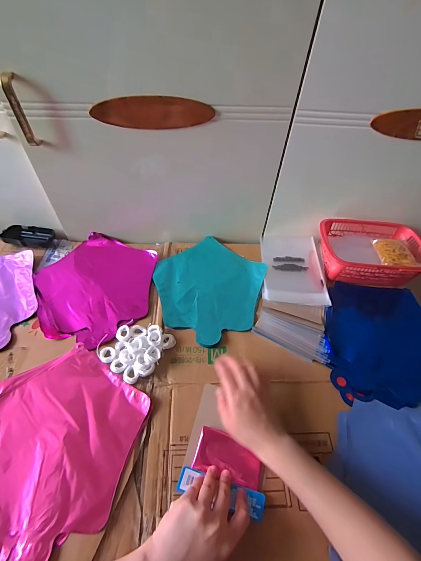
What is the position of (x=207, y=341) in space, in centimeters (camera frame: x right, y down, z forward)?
(-0.6, 10.9, 50.7)

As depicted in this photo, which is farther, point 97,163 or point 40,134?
point 97,163

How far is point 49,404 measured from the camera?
43.1 centimetres

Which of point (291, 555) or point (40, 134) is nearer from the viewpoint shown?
point (291, 555)

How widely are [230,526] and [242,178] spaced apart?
1.992 ft

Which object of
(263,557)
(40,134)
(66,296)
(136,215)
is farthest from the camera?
(136,215)

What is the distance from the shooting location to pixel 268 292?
572 mm

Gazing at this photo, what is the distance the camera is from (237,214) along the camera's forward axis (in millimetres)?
678

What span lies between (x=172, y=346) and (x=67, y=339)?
0.183 meters

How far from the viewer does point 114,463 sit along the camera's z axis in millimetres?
393

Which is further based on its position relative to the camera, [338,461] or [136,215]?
[136,215]

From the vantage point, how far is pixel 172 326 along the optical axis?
1.727 ft

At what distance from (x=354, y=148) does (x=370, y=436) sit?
1.724 ft

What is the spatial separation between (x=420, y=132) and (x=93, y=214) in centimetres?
64.7

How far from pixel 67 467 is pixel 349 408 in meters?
0.422

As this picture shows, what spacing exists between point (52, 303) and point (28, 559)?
0.363 m

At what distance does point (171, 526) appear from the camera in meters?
0.310

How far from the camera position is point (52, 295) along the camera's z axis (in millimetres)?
556

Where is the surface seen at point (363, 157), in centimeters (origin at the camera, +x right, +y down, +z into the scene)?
(31.0, -24.9, 57.7)

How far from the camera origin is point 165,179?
2.090 feet

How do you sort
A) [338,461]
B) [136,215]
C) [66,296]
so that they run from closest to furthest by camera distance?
[338,461] < [66,296] < [136,215]

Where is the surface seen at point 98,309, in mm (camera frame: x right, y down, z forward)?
(-211, 56, 539)

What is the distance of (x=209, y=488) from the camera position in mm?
351
